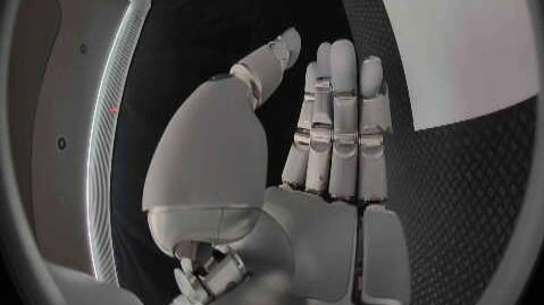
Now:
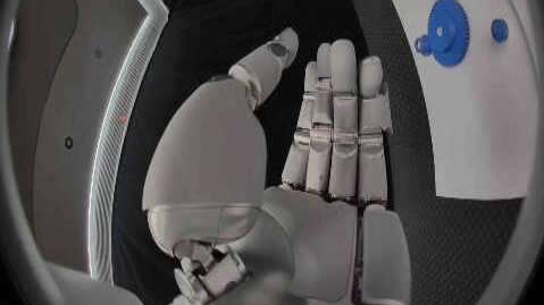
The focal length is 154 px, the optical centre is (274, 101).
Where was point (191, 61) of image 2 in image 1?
[177, 42]
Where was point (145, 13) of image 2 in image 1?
[127, 1]
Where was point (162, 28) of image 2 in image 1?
[146, 14]
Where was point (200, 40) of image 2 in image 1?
[184, 20]
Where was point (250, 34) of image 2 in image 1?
[234, 8]
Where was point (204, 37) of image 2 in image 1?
[189, 17]
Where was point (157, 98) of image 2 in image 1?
[145, 84]
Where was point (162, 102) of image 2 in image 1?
[151, 87]
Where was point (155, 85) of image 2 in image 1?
[142, 72]
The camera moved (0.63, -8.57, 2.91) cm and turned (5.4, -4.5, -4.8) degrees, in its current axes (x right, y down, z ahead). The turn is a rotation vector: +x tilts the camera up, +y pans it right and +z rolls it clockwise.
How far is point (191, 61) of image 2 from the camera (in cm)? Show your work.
Match in image 1: (177, 42)
Lens distortion: too large to triangulate
Depth by eye ≈ 121.3 cm
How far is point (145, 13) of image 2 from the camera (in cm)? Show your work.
Match in image 1: (127, 1)
Lens distortion: too large to triangulate
Depth by eye ≈ 109.5 cm
